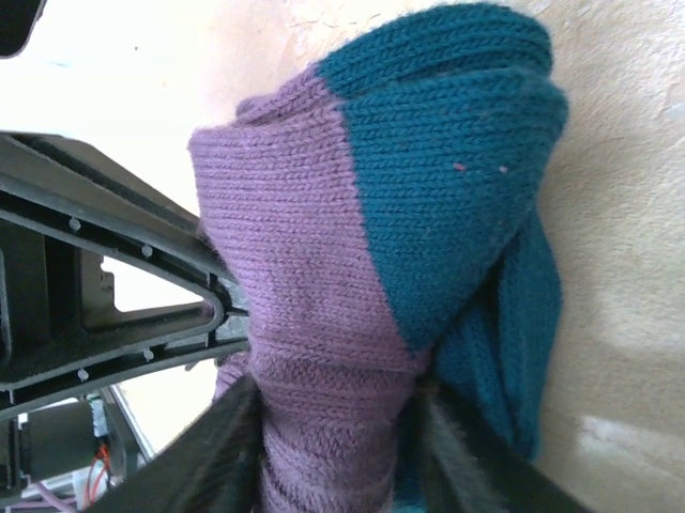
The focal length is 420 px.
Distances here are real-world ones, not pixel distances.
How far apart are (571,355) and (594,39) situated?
0.184 feet

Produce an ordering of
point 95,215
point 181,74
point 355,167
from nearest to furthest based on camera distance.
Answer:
point 355,167
point 95,215
point 181,74

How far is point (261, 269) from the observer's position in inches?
2.88

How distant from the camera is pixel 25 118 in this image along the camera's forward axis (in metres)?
0.563

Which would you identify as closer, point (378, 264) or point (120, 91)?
point (378, 264)

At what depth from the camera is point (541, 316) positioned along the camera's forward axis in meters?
0.074

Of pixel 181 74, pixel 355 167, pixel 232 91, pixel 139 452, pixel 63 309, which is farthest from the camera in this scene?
pixel 139 452

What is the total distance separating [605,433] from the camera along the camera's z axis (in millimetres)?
73

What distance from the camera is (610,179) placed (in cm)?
7.1

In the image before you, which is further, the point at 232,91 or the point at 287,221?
the point at 232,91

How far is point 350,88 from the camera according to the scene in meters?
0.062

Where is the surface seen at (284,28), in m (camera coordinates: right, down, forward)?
(-0.020, -0.080, 0.149)

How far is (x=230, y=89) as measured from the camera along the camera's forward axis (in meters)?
0.183

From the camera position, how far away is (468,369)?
0.248 ft

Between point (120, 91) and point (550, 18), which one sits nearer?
point (550, 18)

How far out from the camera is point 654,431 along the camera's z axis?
0.067 m

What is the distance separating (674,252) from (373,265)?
1.83 inches

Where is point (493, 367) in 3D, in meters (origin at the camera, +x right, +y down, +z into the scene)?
(0.027, 0.020, 0.075)

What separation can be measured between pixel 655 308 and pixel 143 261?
0.316ft

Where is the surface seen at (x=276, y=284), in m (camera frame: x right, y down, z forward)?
(-0.011, 0.005, 0.072)

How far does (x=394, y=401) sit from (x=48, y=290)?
93 mm
